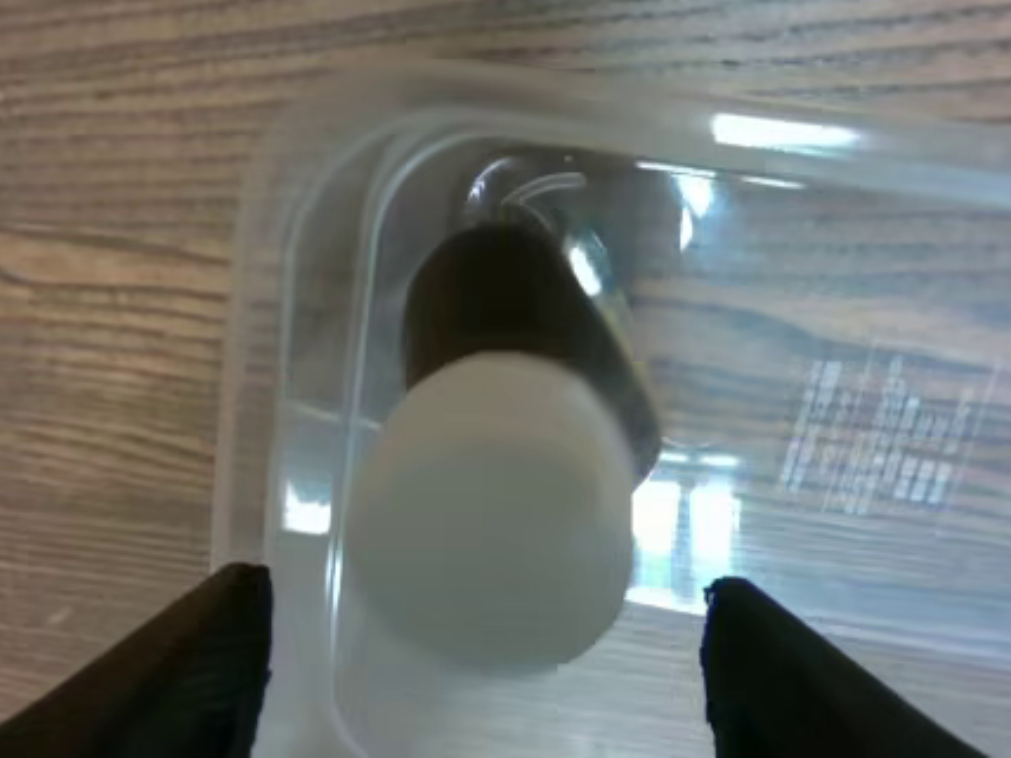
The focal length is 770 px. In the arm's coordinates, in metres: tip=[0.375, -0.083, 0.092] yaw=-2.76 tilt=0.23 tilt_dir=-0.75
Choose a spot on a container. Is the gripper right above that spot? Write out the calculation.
Container: pixel (920, 301)
Spot straight below the gripper: (478, 606)
Offset right in the picture ≈ 0.092 m
Offset up in the picture ≈ 0.021 m
Picture right, in the arm's axes = (cos(yaw), sin(yaw)) = (cos(-2.76), sin(-2.76)) = (-0.928, -0.372)
Picture up, in the arm's axes = (-sin(yaw), cos(yaw)) = (0.372, -0.928)
Move = offset right * picture right + offset up * picture up = 0.092 * (-0.928, -0.372) + 0.021 * (0.372, -0.928) = (-0.078, -0.054) m
Target = tip + move = (0.375, -0.083) + (-0.078, -0.054) = (0.297, -0.137) m
Distance to move = sqrt((-0.078)^2 + (-0.054)^2) = 0.095 m
Lined up (within 0.02 m)? 0.095 >= 0.02, so no
